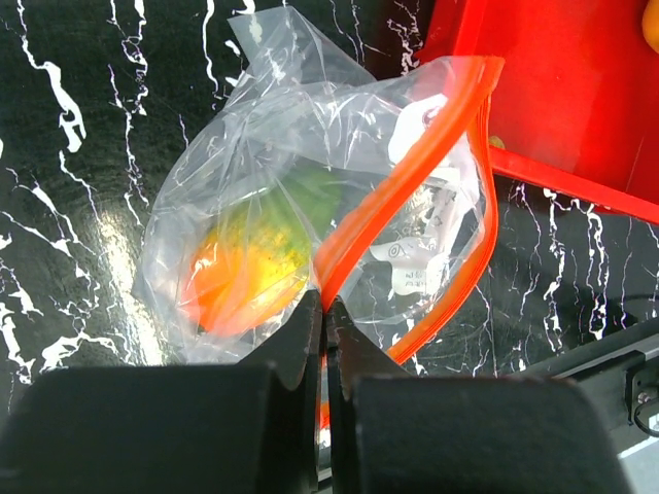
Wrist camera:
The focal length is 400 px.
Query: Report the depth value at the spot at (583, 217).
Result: The camera is 39.4cm from the spot at (583, 217).
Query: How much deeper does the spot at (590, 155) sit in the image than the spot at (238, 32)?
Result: My estimate is 11.0cm.
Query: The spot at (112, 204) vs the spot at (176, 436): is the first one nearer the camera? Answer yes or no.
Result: no
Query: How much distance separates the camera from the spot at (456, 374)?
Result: The depth is 38.0cm.
